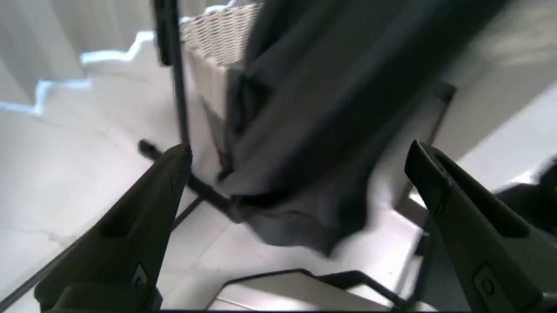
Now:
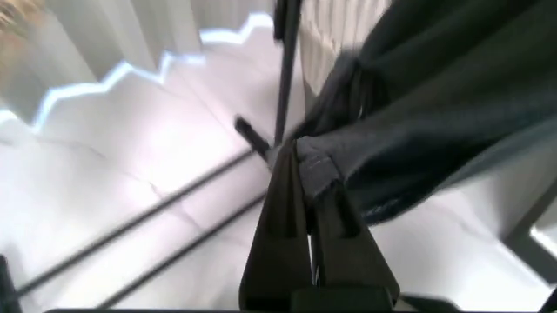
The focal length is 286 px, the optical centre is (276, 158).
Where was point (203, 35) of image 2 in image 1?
[84, 57]
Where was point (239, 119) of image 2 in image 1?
[143, 143]
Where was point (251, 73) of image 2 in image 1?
[146, 92]
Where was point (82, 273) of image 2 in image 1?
out of view
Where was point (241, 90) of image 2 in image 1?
[139, 111]
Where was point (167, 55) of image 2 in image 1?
[42, 83]
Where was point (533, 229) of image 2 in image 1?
[410, 193]
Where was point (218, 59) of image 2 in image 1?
[107, 81]
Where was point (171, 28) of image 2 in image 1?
[41, 51]
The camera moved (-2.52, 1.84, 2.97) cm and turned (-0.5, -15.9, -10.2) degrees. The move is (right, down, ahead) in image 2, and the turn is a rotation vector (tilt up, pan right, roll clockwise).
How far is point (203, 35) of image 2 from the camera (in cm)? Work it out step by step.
In image 1: (84, 57)
Lens distortion: small
Without the rotation = (84, 57) rotated by (0.5, 15.9, 10.2) degrees = (200, 44)
Parallax in y = 44 − 35 = 9 px, too small to triangulate
Depth ≈ 107.6 cm
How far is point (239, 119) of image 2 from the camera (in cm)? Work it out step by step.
In image 1: (143, 143)
Lens distortion: small
Without the rotation = (143, 143) rotated by (0.5, 15.9, 10.2) degrees = (235, 127)
Parallax in y = 127 − 119 = 8 px, too small to triangulate
Depth ≈ 90.6 cm
